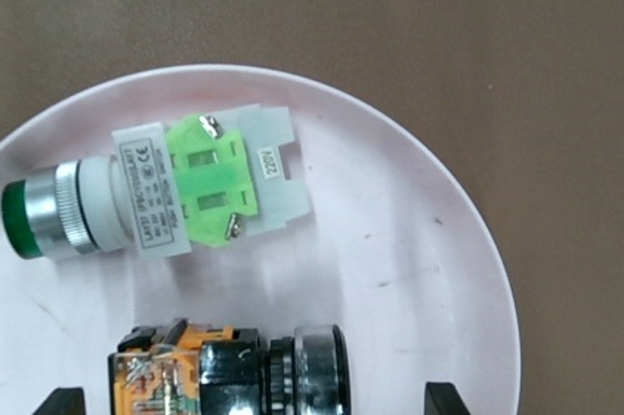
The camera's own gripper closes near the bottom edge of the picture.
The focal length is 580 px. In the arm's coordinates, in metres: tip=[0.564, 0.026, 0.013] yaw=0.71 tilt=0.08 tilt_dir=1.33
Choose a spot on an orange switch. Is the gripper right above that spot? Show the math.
Orange switch: at (215, 398)
Spot straight below the gripper: (258, 398)
Gap right in the picture ≈ -0.012 m
Gap up in the picture ≈ 0.003 m
Picture right, in the arm's axes = (cos(yaw), sin(yaw)) = (cos(0.71), sin(0.71)) = (0.758, 0.652)
Picture up, in the arm's axes = (-sin(yaw), cos(yaw)) = (-0.652, 0.758)
Move = gap right · picture right + gap up · picture up = -0.012 · (0.758, 0.652) + 0.003 · (-0.652, 0.758) = (-0.011, -0.006) m
New position = tip + move = (0.564, 0.026) + (-0.011, -0.006) = (0.553, 0.020) m
Length of the move = √((-0.011)² + (-0.006)²) = 0.013 m
Lined up (within 0.02 m)? 0.013 < 0.02, so yes
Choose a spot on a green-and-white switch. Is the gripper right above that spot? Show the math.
Green-and-white switch: at (164, 198)
Spot straight below the gripper: (258, 398)
Gap right in the picture ≈ -0.024 m
Gap up in the picture ≈ 0.059 m
Picture right, in the arm's axes = (cos(yaw), sin(yaw)) = (cos(0.71), sin(0.71)) = (0.758, 0.652)
Picture up, in the arm's axes = (-sin(yaw), cos(yaw)) = (-0.652, 0.758)
Move = gap right · picture right + gap up · picture up = -0.024 · (0.758, 0.652) + 0.059 · (-0.652, 0.758) = (-0.057, 0.029) m
New position = tip + move = (0.564, 0.026) + (-0.057, 0.029) = (0.507, 0.055) m
Length of the move = √((-0.057)² + 0.029²) = 0.064 m
Lined up (within 0.02 m)? 0.064 ≥ 0.02, so no
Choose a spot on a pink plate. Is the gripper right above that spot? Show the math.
Pink plate: at (451, 248)
Spot straight below the gripper: (258, 398)
Gap right in the picture ≈ 0.063 m
Gap up in the picture ≈ 0.040 m
Picture right, in the arm's axes = (cos(yaw), sin(yaw)) = (cos(0.71), sin(0.71)) = (0.758, 0.652)
Picture up, in the arm's axes = (-sin(yaw), cos(yaw)) = (-0.652, 0.758)
Move = gap right · picture right + gap up · picture up = 0.063 · (0.758, 0.652) + 0.040 · (-0.652, 0.758) = (0.022, 0.071) m
New position = tip + move = (0.564, 0.026) + (0.022, 0.071) = (0.586, 0.097) m
Length of the move = √(0.022² + 0.071²) = 0.074 m
Lined up (within 0.02 m)? 0.074 ≥ 0.02, so no
